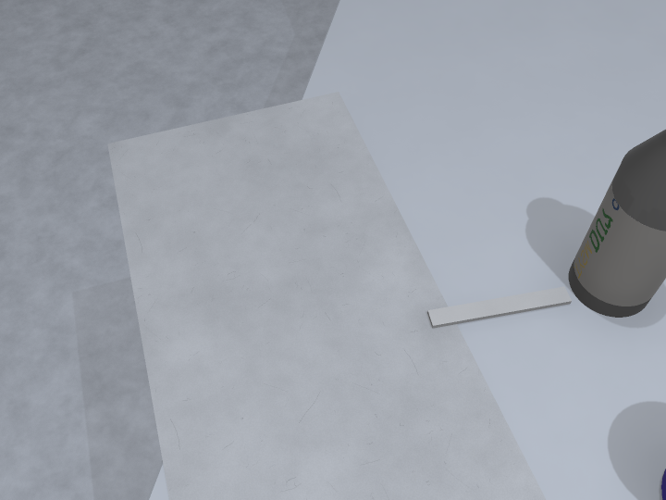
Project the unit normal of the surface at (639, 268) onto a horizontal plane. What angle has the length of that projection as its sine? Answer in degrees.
approx. 90°

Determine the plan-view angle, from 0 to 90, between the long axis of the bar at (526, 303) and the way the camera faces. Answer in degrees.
approx. 80°

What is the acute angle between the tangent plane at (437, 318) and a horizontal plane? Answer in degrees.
approx. 0°

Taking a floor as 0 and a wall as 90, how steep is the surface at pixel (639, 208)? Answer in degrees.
approx. 90°

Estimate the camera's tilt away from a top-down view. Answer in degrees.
approx. 37°

